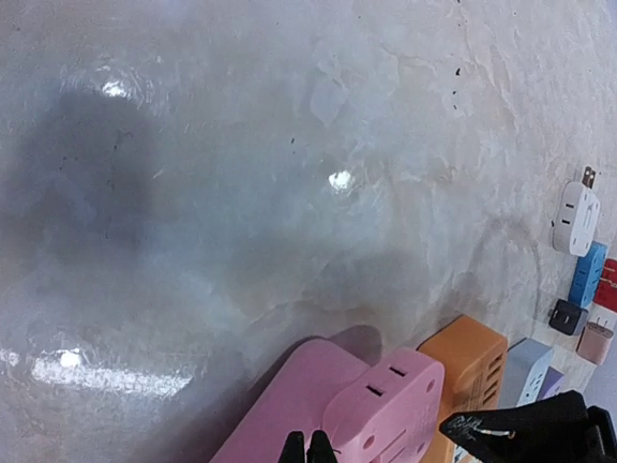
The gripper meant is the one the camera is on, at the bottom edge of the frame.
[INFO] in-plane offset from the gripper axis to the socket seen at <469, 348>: 88 mm to the right / 36 mm down
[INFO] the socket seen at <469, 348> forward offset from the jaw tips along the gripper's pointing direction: 80 mm
